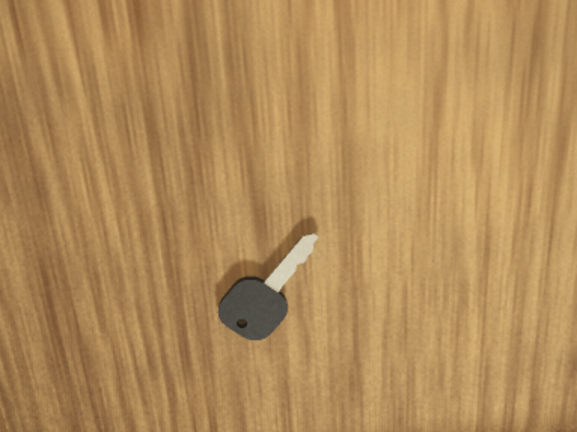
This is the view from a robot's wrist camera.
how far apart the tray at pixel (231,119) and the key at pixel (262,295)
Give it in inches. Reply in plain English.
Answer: The key at pixel (262,295) lies at a distance from the tray at pixel (231,119) of about 2.5 inches.
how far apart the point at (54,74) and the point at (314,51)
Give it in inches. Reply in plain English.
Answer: The point at (314,51) lies at a distance from the point at (54,74) of about 3.2 inches.
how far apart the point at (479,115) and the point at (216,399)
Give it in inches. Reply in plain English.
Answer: The point at (216,399) lies at a distance from the point at (479,115) of about 5.6 inches.
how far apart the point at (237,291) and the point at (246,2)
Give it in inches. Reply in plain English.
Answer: The point at (246,2) lies at a distance from the point at (237,291) of about 3.8 inches.
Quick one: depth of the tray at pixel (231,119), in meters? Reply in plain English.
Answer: The distance between the lens and the tray at pixel (231,119) is 0.221 meters.
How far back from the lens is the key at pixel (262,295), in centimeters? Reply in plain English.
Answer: From the viewpoint of this photo, the key at pixel (262,295) is 24.2 centimeters away.
